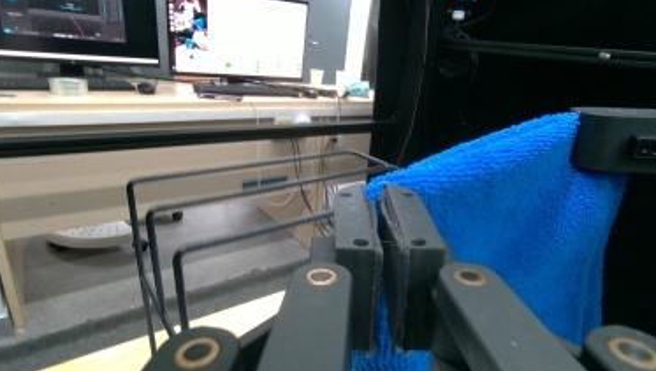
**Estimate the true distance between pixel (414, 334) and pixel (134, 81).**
About 168.7 centimetres.

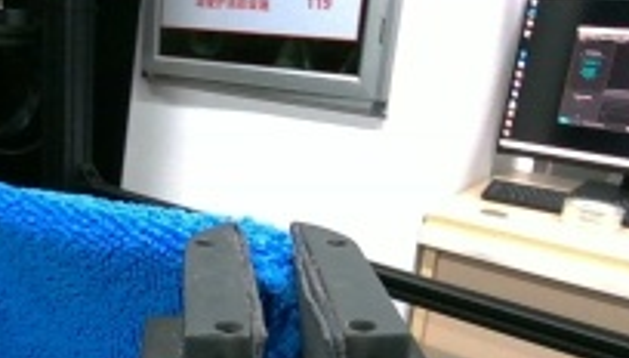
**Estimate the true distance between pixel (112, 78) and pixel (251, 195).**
About 45.2 centimetres.

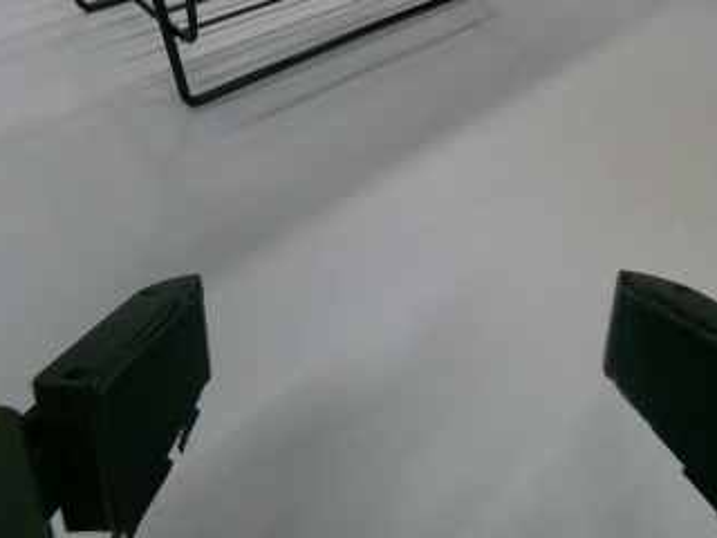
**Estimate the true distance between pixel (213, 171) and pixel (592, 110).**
About 17.6 centimetres.

